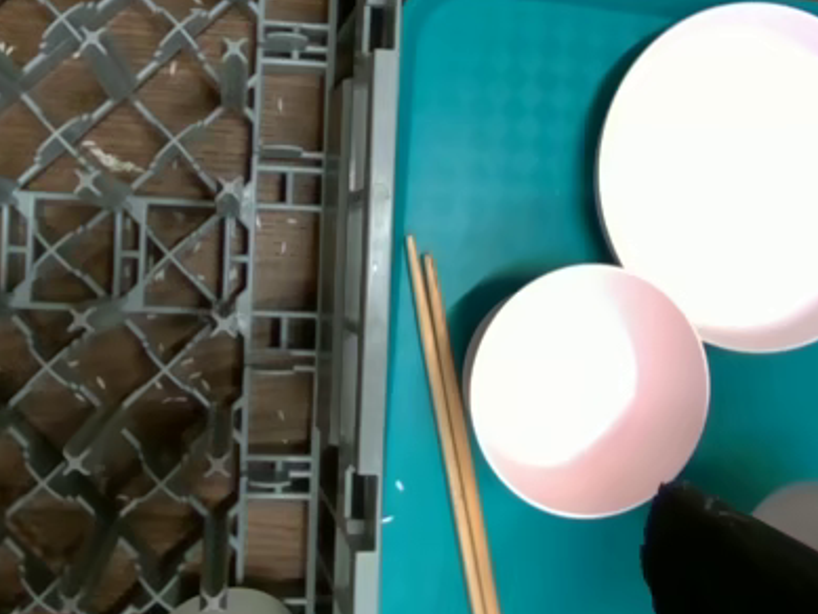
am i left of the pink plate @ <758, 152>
Yes.

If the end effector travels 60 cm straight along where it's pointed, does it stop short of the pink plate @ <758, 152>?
No.

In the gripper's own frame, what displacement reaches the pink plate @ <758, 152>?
Right 24.9 cm, then down 3.8 cm, then forward 30.4 cm.

